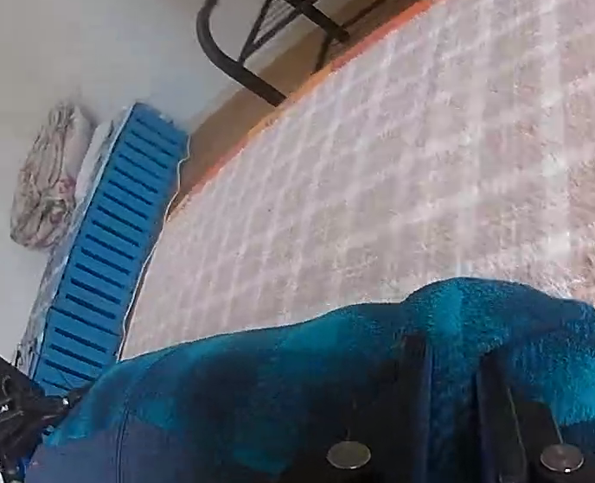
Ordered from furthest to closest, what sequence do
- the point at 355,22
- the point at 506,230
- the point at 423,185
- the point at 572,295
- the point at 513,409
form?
the point at 355,22 → the point at 423,185 → the point at 506,230 → the point at 572,295 → the point at 513,409

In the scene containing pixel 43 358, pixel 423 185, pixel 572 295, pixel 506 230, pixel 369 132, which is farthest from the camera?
pixel 43 358

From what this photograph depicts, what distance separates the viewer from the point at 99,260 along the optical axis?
1829mm

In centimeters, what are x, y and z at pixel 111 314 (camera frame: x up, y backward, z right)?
(-25.6, -180.0, -66.7)

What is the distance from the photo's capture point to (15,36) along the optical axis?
1859 mm

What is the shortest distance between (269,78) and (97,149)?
95.4cm

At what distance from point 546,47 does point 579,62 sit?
0.094 feet

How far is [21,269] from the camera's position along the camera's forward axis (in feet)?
7.871

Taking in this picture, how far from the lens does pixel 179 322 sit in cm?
49.0

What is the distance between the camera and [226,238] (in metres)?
0.464

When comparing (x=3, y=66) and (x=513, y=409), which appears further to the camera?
(x=3, y=66)

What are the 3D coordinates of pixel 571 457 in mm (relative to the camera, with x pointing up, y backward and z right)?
(-34, -70, 40)

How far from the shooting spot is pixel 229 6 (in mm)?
1453

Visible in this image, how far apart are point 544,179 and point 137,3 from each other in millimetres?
1746

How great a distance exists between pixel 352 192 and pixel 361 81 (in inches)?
4.29

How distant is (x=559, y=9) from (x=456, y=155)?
96 mm

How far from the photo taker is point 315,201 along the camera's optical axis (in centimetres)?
34.9

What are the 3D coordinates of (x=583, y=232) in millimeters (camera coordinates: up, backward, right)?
(2, -171, 101)

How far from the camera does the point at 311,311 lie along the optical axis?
30.2 cm

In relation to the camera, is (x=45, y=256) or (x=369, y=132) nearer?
(x=369, y=132)

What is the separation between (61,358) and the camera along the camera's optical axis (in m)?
1.651

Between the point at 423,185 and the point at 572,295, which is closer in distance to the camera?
the point at 572,295

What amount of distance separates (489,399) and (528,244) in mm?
119
